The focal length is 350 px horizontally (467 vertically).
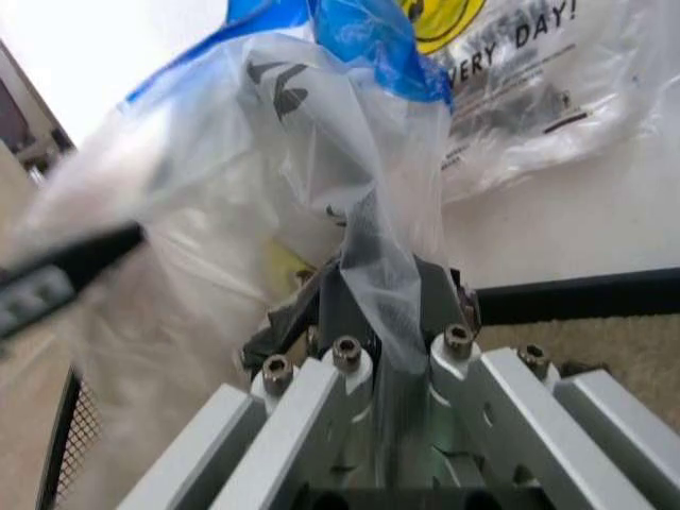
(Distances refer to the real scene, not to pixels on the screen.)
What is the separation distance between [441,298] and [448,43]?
30.0 cm

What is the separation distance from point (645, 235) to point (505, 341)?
19.0cm

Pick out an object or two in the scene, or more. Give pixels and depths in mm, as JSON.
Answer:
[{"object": "garbage bag", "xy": [352, 181], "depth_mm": 128}]

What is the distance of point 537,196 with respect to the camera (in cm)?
40.1

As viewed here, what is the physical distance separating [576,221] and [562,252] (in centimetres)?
3.8

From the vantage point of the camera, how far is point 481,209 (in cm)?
43.9

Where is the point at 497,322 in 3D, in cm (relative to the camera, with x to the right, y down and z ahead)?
(24.4, 7.5, 52.0)

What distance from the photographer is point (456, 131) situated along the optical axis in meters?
0.37

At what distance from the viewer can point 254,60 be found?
0.13m

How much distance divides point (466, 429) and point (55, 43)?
82.0cm

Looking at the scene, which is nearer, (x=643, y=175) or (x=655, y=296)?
(x=643, y=175)

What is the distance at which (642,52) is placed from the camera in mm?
298

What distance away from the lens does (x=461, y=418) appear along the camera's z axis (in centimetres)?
9.0

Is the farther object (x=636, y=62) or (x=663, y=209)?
(x=663, y=209)

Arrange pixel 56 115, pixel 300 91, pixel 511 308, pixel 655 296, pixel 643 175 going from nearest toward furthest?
1. pixel 300 91
2. pixel 643 175
3. pixel 655 296
4. pixel 511 308
5. pixel 56 115

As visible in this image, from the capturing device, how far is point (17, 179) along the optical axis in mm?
1708

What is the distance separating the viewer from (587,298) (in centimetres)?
44.1

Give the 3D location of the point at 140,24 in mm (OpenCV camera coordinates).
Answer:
(-298, -264, 523)
